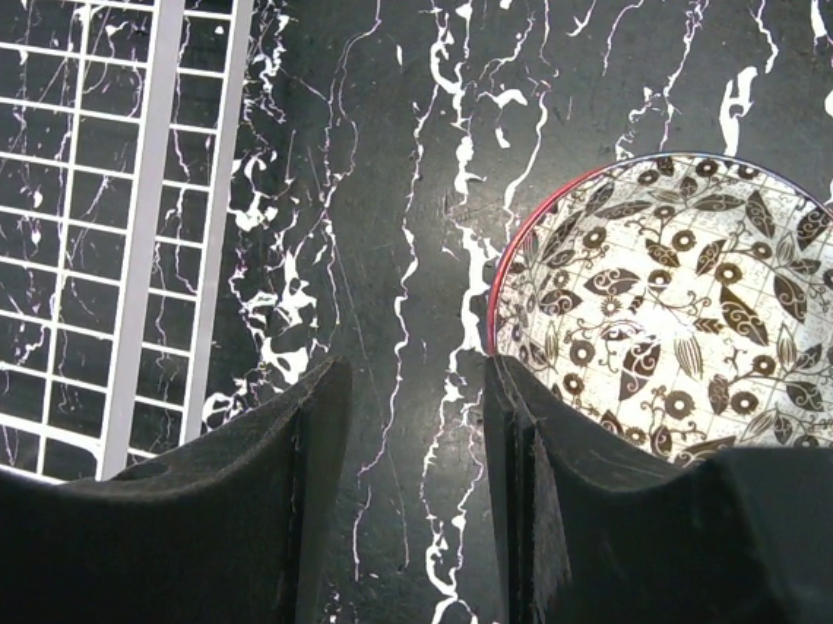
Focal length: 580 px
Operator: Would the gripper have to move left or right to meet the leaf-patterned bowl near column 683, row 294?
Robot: right
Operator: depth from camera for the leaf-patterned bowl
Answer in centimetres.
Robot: 22.1 cm
